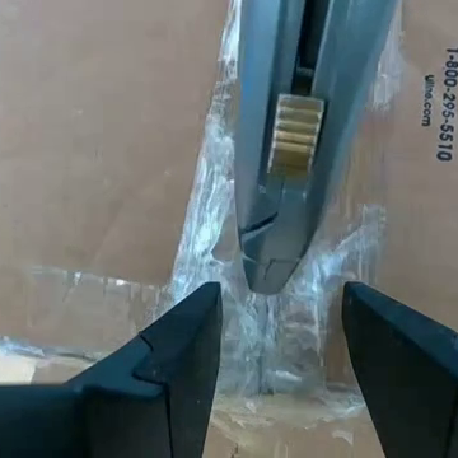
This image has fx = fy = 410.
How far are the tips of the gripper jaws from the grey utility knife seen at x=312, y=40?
6.5cm
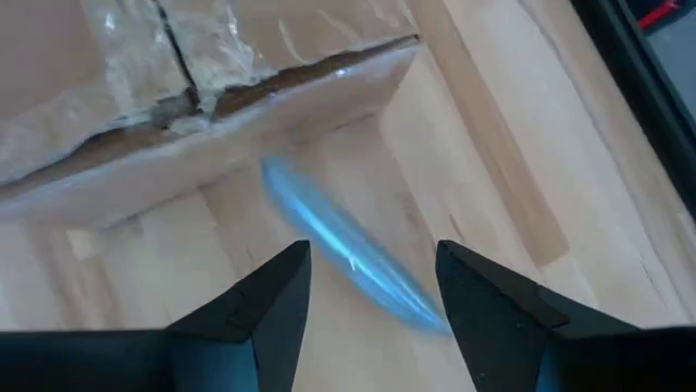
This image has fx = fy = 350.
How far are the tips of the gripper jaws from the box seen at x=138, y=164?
12.4cm
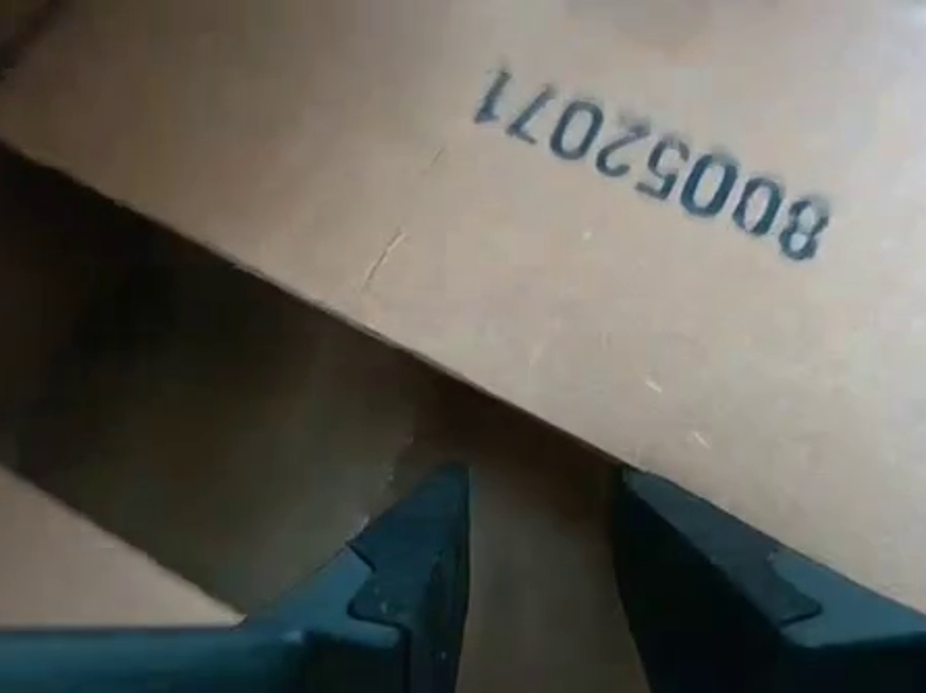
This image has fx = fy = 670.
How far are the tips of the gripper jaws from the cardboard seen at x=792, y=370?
4.3cm
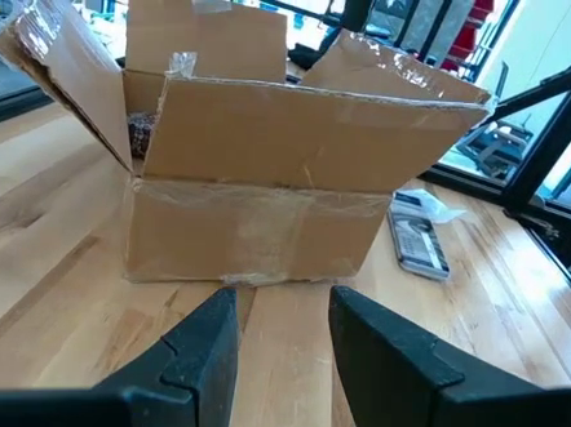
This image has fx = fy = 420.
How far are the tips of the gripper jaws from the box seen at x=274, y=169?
18.8cm
